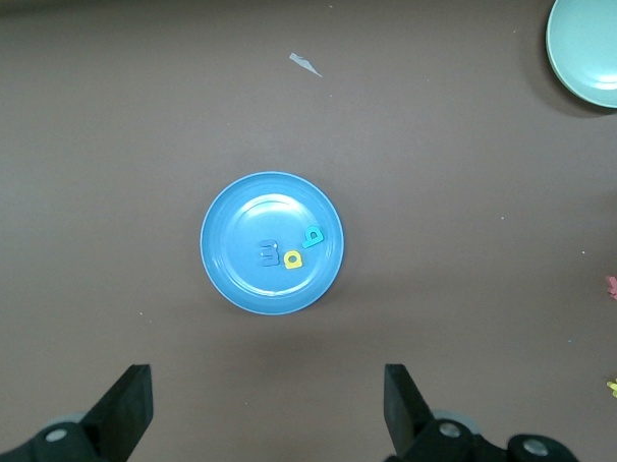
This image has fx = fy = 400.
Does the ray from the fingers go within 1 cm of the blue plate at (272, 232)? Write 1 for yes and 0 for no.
0
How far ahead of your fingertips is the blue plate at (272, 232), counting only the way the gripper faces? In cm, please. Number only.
39.5
